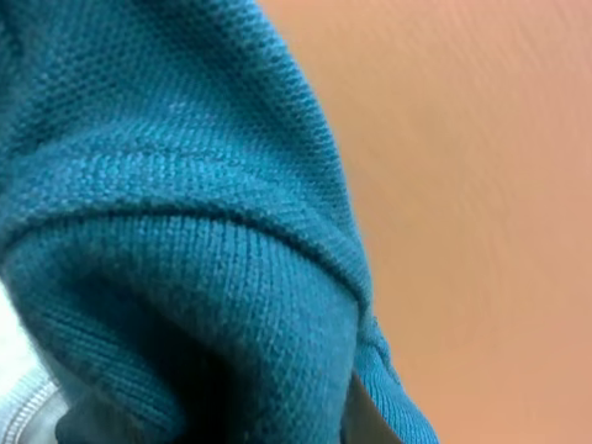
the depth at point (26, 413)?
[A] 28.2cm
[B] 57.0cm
A
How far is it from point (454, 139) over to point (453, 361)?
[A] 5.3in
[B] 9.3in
B
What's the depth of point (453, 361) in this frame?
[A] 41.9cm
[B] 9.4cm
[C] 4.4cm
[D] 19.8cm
A
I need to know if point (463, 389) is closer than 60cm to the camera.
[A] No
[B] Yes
B
